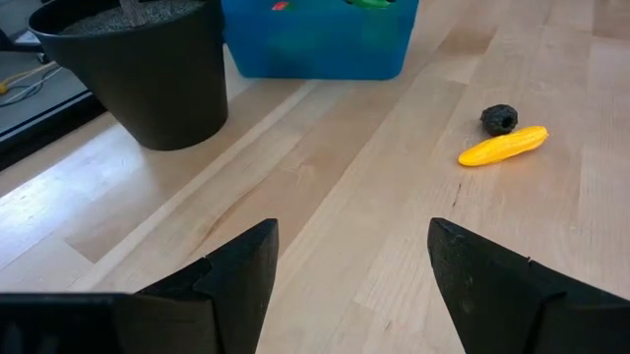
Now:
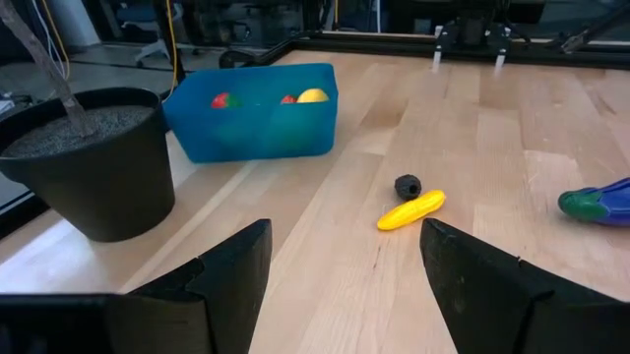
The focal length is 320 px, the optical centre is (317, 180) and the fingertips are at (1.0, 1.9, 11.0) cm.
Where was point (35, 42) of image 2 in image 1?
out of view
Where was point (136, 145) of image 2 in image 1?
[186, 37]
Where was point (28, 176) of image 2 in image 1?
[74, 61]
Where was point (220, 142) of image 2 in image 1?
[277, 54]
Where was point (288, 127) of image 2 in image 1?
[354, 42]
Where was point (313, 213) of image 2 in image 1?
[381, 140]
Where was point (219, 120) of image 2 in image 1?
[276, 27]
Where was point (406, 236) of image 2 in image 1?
[493, 175]
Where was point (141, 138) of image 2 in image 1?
[195, 30]
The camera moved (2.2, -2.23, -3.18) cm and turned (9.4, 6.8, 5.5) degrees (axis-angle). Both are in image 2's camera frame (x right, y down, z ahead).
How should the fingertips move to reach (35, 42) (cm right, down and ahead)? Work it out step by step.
Match in image 1: out of view, so can't triangulate
Depth ≈ 21.5 cm
Right of the camera ≈ -19.2 cm
Down from the camera ≈ -9.4 cm
From the fingertips = (right, down, depth) − fingertips = (-19.2, -9.4, 21.5) − (1.0, 1.9, 11.0) = (-20.2, -11.3, 10.5) cm
Would closing now pinch that exact spot? no
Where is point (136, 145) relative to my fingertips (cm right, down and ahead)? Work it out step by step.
Match in image 1: (186, 37)
Lens distortion: small
With the camera's turn undone = (186, 37) rotated by (-9.4, -6.8, -5.5) degrees = (137, 105)
Disparity in y = 105 − 145 = -40 px
Pixels from centre = 105 − 180 = -75 px
Depth = (focal length × move down − pixels from centre × move ahead) / disparity = (320 × (-2.23) − (-75) × (-3.18)) / (-40) = (-713.6 − 238.5) / (-40) = -952.1 / (-40) = 23.8 cm
Right of the camera = (x − centre x) × depth / focal length = (136 − 317) × 23.8 / 320 = -13.5 cm
Down from the camera = (y − centre y) × depth / focal length = (145 − 180) × 23.8 / 320 = -2.6 cm
From the fingertips = (right, down, depth) − fingertips = (-13.5, -2.6, 23.8) − (1.0, 1.9, 11.0) = (-14.5, -4.5, 12.8) cm
Would closing now pinch that exact spot? no
